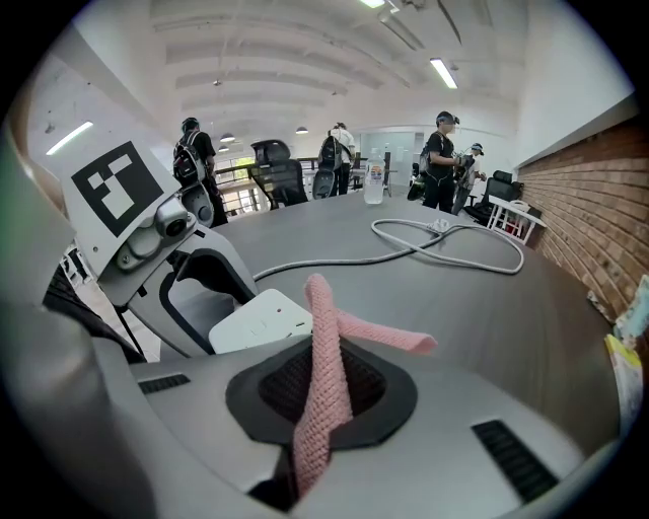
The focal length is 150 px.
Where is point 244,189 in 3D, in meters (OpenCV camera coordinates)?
(-0.952, -0.793, 1.561)

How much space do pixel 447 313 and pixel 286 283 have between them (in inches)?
8.51

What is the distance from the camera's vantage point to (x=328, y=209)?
503 mm

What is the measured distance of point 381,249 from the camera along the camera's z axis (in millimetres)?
276

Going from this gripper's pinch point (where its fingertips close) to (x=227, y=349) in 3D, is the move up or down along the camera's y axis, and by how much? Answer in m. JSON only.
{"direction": "down", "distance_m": 0.023}

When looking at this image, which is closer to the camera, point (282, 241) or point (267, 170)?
point (282, 241)

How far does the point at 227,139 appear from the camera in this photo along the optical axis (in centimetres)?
360.5

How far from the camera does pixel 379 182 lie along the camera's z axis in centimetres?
50.7

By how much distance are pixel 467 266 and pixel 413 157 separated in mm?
5707

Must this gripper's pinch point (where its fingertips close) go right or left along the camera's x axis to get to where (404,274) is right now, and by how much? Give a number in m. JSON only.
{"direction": "right", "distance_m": 0.125}

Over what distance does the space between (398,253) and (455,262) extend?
0.369 feet

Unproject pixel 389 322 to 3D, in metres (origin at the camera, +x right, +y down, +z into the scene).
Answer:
(0.069, 0.072, 0.151)

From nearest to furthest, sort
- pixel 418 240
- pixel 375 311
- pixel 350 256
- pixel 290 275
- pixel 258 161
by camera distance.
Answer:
pixel 375 311 < pixel 290 275 < pixel 350 256 < pixel 418 240 < pixel 258 161

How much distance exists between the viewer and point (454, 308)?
0.155 m

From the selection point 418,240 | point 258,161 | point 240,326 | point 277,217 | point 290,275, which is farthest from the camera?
point 258,161

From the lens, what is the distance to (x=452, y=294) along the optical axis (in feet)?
0.570

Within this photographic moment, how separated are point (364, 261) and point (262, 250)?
0.195 meters

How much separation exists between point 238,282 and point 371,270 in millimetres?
183

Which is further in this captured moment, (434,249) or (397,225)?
(397,225)

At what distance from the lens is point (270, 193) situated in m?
1.287

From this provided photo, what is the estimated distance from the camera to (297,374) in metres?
0.069

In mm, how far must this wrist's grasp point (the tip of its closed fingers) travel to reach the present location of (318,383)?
42

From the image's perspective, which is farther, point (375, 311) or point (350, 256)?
point (350, 256)

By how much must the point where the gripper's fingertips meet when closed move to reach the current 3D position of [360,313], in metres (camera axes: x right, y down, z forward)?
(0.045, 0.011, 0.057)

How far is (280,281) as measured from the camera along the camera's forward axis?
21.4 centimetres

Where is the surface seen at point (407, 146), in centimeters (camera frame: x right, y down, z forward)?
(264.1, -363.2, 399.1)

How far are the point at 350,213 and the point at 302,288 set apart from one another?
1.094ft
